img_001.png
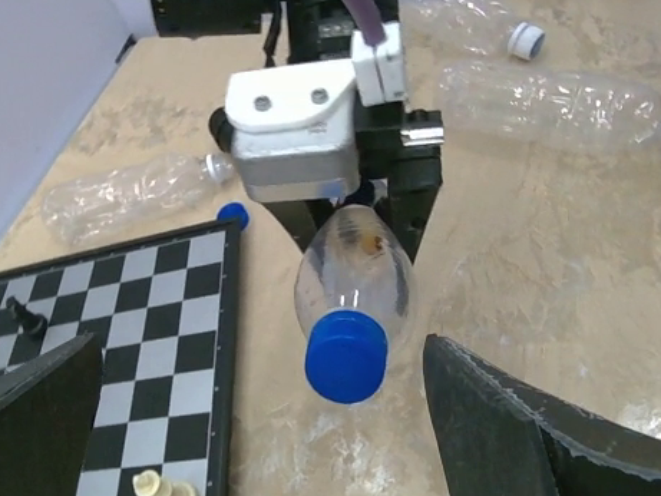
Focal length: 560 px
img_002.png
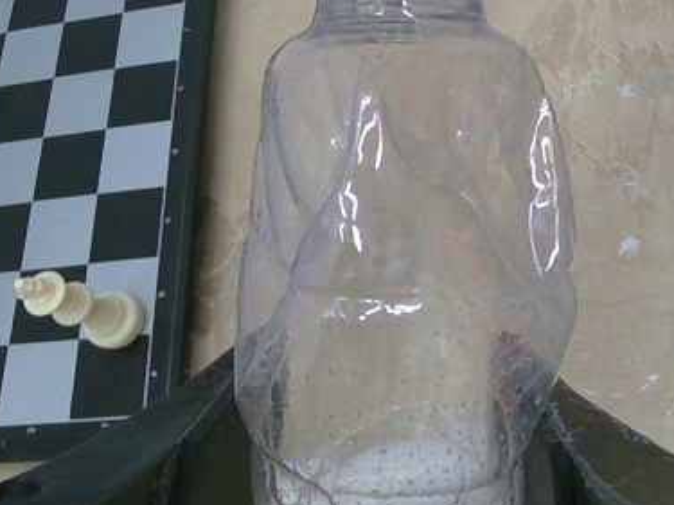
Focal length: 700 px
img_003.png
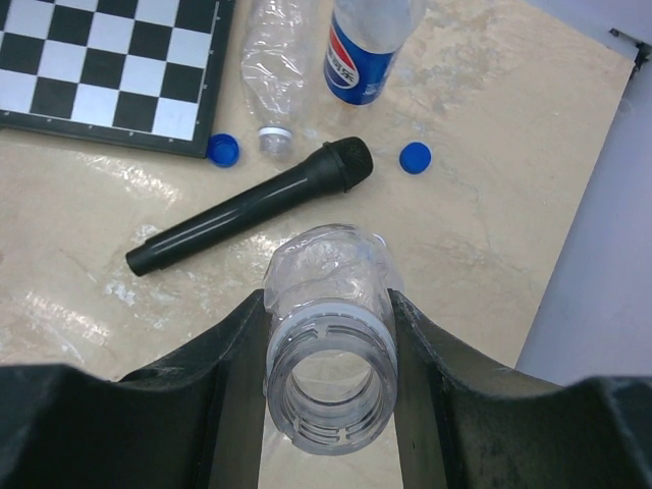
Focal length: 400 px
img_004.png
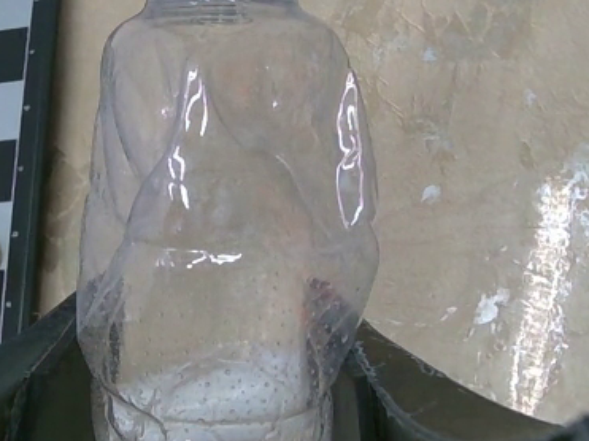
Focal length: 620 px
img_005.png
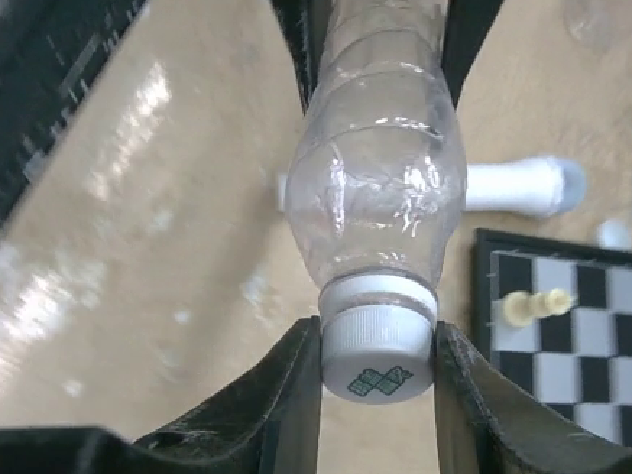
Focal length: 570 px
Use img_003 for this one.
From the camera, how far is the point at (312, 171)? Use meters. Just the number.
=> 0.353
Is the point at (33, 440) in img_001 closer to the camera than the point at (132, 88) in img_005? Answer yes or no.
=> yes
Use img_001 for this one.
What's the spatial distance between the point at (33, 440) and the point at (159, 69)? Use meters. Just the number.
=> 0.757
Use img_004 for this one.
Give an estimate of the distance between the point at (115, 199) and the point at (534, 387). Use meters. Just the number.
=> 0.234
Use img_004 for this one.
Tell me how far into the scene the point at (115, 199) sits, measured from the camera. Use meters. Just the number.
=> 0.093
